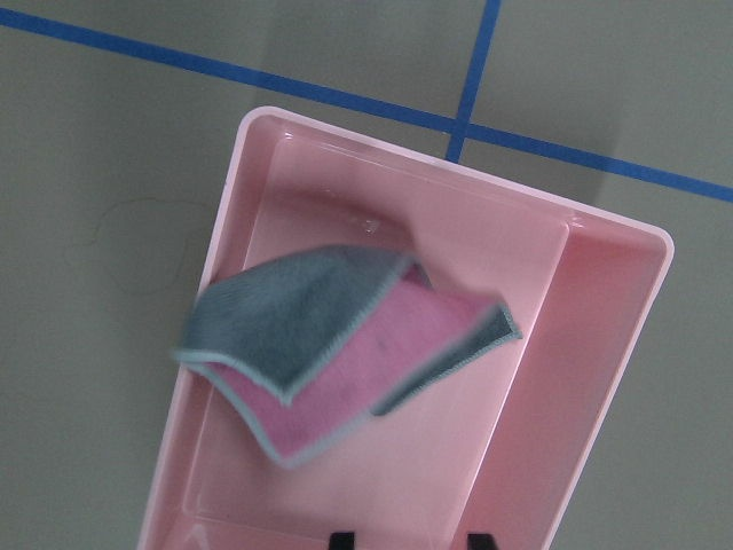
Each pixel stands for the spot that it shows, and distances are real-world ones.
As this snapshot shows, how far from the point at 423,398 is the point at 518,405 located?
73 mm

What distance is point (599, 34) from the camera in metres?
0.364

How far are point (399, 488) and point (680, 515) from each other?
256mm

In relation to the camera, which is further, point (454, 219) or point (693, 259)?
point (693, 259)

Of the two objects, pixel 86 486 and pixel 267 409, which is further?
pixel 86 486

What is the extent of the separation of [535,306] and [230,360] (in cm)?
24.1

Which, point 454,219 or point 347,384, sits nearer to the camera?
point 347,384

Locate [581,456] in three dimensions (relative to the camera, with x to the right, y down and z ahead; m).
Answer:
(0.131, 0.113, 0.325)

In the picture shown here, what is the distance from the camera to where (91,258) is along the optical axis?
1.217 feet

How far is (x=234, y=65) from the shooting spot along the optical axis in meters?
0.349

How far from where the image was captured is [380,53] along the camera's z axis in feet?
1.165

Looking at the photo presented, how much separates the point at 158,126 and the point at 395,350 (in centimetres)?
21.8

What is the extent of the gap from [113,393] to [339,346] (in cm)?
21.4

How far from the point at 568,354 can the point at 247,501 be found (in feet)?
0.889

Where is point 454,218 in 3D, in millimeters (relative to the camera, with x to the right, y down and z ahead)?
(62, -40, 383)

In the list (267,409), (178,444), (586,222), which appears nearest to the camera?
(267,409)

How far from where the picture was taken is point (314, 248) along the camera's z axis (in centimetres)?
37.9

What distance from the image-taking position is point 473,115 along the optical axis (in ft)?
1.213

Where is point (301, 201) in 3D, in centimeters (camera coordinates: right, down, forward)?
(-4.6, -5.1, 37.1)

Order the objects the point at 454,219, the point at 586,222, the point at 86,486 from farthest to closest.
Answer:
the point at 86,486 → the point at 454,219 → the point at 586,222

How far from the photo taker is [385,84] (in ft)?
1.181

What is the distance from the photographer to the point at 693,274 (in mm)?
413

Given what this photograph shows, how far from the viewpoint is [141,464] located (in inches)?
16.09
